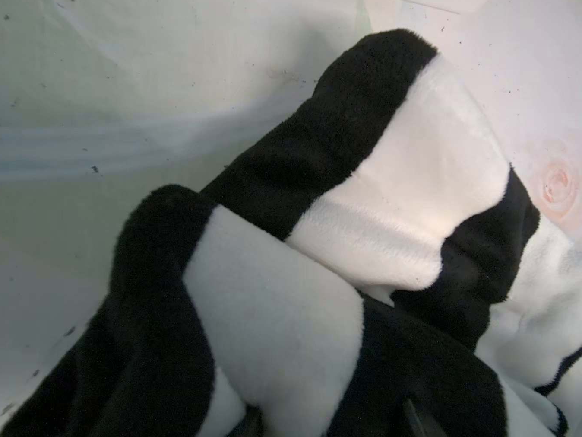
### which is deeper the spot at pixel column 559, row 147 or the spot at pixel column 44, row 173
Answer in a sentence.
Ranking the spot at pixel column 559, row 147 and the spot at pixel column 44, row 173 by depth, the farther comes out as the spot at pixel column 559, row 147.

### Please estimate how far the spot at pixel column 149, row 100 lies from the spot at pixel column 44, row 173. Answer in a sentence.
The spot at pixel column 149, row 100 and the spot at pixel column 44, row 173 are 46 mm apart.

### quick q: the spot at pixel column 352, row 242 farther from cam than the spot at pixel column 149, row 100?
No.

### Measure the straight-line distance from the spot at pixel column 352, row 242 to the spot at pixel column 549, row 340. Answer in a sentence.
Taking depth into account, the spot at pixel column 352, row 242 and the spot at pixel column 549, row 340 are 132 mm apart.

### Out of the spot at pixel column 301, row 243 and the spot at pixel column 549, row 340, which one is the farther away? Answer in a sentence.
Of the two, the spot at pixel column 301, row 243 and the spot at pixel column 549, row 340, the farther is the spot at pixel column 549, row 340.

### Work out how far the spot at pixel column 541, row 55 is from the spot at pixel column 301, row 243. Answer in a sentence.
The spot at pixel column 301, row 243 lies at a distance from the spot at pixel column 541, row 55 of about 216 mm.

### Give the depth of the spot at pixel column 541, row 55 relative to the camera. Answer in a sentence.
The z-distance from the camera to the spot at pixel column 541, row 55 is 177 mm.

